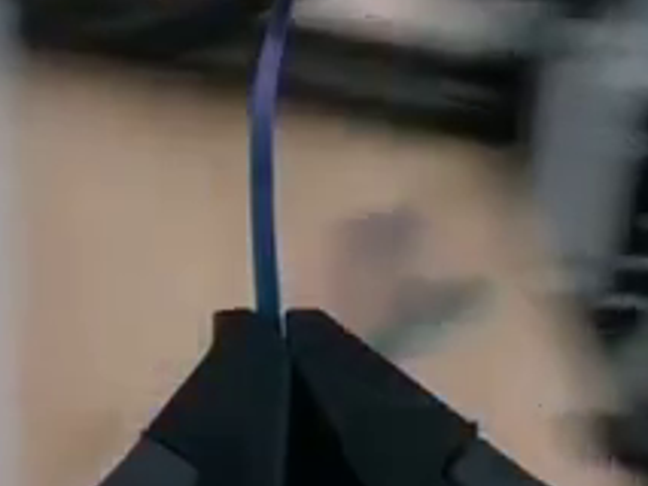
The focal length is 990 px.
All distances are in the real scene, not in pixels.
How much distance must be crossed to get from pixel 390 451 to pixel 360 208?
0.44 m

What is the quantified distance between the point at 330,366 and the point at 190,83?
44.8 centimetres

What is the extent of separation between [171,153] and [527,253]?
0.665 feet

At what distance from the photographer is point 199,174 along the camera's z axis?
48.3 cm

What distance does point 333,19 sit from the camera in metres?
0.57

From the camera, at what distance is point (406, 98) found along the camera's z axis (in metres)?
0.57

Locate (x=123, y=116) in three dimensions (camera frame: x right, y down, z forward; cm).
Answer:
(-10.1, -6.3, 48.5)

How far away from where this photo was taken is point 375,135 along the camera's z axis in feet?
1.84

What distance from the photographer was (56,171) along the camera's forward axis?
444 millimetres

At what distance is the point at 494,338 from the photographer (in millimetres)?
499

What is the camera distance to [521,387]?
48.6cm

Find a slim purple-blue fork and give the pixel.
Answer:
[266,86]

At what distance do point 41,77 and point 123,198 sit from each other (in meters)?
0.08

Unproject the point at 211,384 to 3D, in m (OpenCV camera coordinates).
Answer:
(-0.010, 0.012, 0.083)

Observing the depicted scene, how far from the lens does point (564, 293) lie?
544 millimetres
